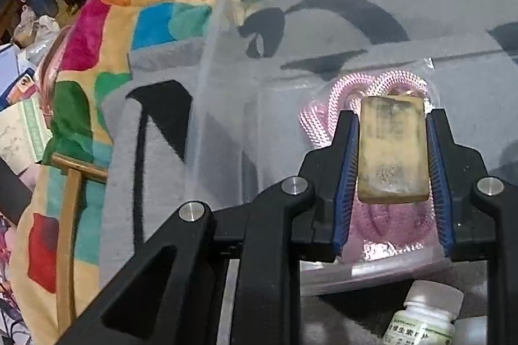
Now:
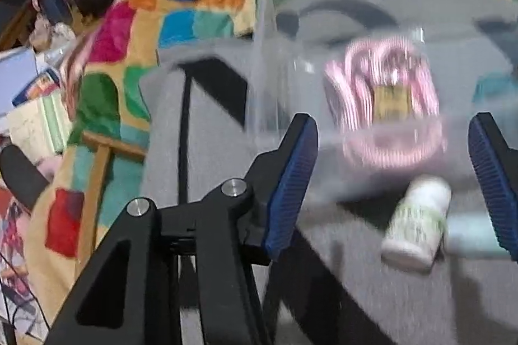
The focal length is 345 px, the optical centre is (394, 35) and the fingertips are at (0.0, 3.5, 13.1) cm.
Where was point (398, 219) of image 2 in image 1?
[396, 336]
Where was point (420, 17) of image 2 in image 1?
[428, 18]
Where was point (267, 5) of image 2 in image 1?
[223, 23]
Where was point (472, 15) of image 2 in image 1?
[489, 21]
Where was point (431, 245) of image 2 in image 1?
out of view
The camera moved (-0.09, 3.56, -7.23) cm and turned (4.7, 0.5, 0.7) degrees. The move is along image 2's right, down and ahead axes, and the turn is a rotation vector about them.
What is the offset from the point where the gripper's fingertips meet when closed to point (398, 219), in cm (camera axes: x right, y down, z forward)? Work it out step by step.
In image 1: (396, 336)
Lens distortion: too large to triangulate
Depth by eye: about 16.4 cm
Right of the camera: about 0.2 cm
Down from the camera: about 9.7 cm
From the fingertips = (right, down, depth) - fingertips = (0.2, 9.7, 16.4) - (0.0, 3.5, 13.1) = (0.2, 6.2, 3.3) cm
Between the fingers? no
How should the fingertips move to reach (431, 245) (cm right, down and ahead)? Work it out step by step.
In image 1: out of view, so can't triangulate
Depth by eye: about 15.1 cm
Right of the camera: about 1.9 cm
Down from the camera: about 10.7 cm
From the fingertips = (right, down, depth) - fingertips = (1.9, 10.7, 15.1) - (0.0, 3.5, 13.1) = (1.9, 7.2, 2.0) cm
Between the fingers? no
